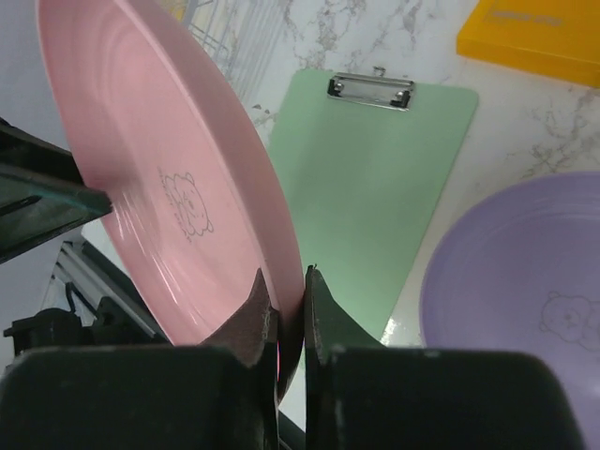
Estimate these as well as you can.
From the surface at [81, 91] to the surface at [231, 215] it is 113mm.
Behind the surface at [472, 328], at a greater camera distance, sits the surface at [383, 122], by 83mm.
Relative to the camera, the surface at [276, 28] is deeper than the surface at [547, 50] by 202mm.
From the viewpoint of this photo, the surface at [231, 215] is 152mm away.
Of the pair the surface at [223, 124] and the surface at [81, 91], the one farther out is the surface at [81, 91].
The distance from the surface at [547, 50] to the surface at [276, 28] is 323mm.
